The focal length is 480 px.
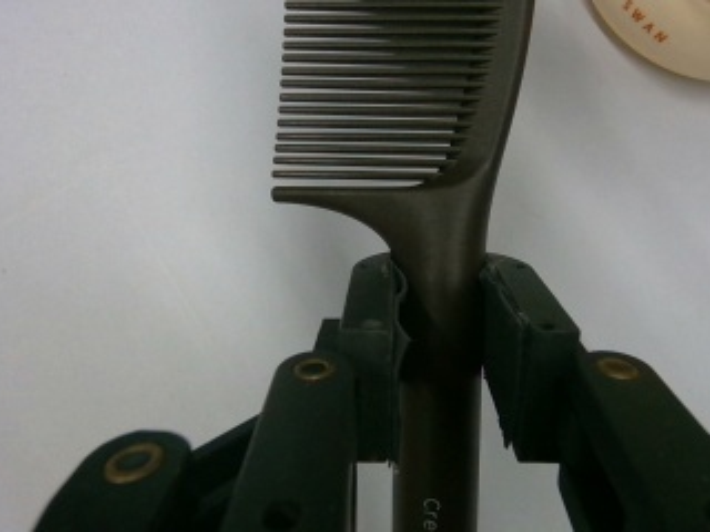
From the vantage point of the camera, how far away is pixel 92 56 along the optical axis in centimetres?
17.0

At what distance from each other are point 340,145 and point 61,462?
0.131 m

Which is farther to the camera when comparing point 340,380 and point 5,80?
point 5,80

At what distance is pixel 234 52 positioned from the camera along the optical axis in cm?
16.8

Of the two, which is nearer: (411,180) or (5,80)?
(411,180)

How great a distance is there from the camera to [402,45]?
0.273ft

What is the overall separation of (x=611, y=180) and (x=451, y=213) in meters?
0.105

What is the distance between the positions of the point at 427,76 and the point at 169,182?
10.6cm

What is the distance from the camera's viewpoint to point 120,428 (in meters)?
0.150

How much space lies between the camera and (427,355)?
0.286 feet

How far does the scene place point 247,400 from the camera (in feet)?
0.492

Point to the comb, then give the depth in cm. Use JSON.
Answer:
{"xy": [407, 100], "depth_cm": 8.4}

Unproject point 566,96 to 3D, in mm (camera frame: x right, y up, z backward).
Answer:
(74, 59, -162)

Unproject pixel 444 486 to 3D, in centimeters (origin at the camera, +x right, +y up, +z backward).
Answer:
(1.6, -3.9, -8.4)

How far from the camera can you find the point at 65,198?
16.1 centimetres

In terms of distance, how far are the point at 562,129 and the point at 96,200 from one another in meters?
0.156

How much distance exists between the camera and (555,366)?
7.0cm
